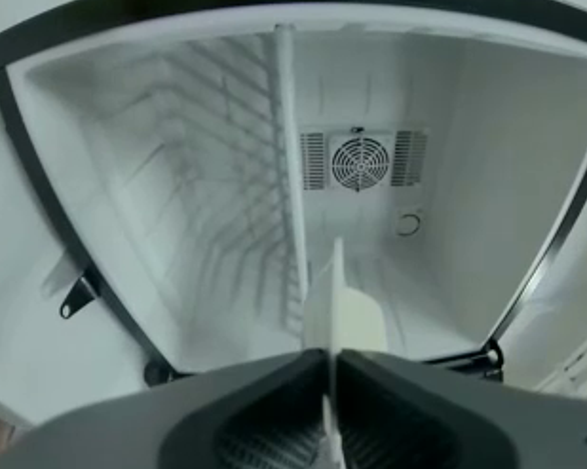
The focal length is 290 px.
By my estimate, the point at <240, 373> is 90 mm from the camera.
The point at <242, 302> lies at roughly 430 mm from the camera.
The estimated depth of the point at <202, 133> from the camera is 364 mm.
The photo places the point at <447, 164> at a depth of 372 mm.
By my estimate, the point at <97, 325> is 283 mm from the camera.
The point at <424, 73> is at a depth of 302 mm.
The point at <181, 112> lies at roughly 343 mm from the camera.
